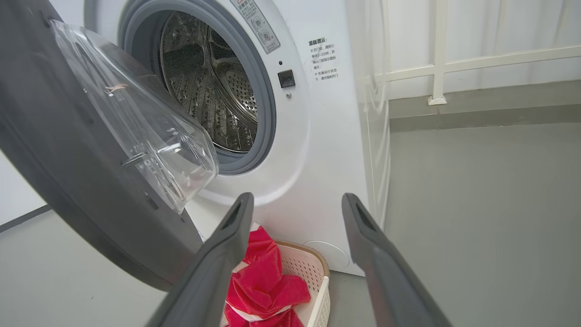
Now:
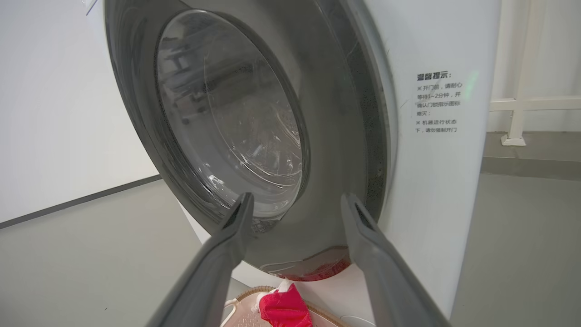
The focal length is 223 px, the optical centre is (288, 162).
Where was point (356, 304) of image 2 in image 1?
[310, 229]
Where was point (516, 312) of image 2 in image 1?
[437, 225]
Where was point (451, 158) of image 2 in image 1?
[339, 95]
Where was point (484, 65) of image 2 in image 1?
[342, 31]
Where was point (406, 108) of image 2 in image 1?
[307, 65]
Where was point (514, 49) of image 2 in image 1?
[430, 22]
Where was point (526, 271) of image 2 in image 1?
[444, 196]
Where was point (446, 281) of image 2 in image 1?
[359, 186]
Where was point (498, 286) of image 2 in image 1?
[424, 210]
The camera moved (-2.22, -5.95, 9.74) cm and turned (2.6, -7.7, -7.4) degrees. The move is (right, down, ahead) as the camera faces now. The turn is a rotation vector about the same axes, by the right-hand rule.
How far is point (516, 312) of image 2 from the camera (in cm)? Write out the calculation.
Same point in image 1: (437, 225)
Lens distortion: too large to triangulate
Depth by eye ≈ 42.6 cm
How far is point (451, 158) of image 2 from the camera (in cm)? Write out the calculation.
Same point in image 1: (339, 95)
Lens distortion: small
Without the rotation = (339, 95) rotated by (-2.6, 7.7, 7.4) degrees = (379, 113)
Shift in x = 379 − 451 = -72 px
Pixels from centre = 379 − 288 = 91 px
Depth = (focal length × move right − pixels from centre × move ahead) / shift = (223 × (-2.22) − 91 × 9.74) / (-72) = (-495.06 − 886.34) / (-72) = -1381.4 / (-72) = 19.2 cm
